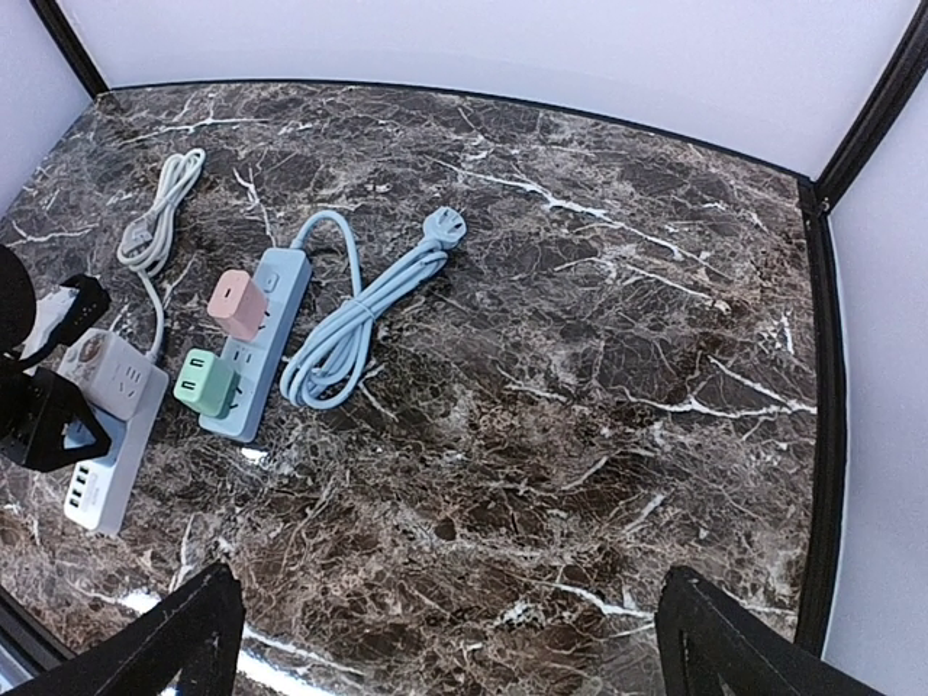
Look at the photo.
Estimate the distance between the fingertips and the green plug located at (205,382). Report lengths in millimeters.
approximately 292 mm

Left or right: which way must the jaws travel to line up with the pink plug located at (235,302)?
left

how far do I still have to push forward to be even with the light blue power strip
Report lengths in millimeters.
approximately 297 mm

depth of the pink plug located at (235,302)
Report lengths in millimeters.
approximately 354 mm

To get my fingers lined up with the light blue power strip, which way and how far do I move sideways? Report lengths in millimeters.
left by 152 mm

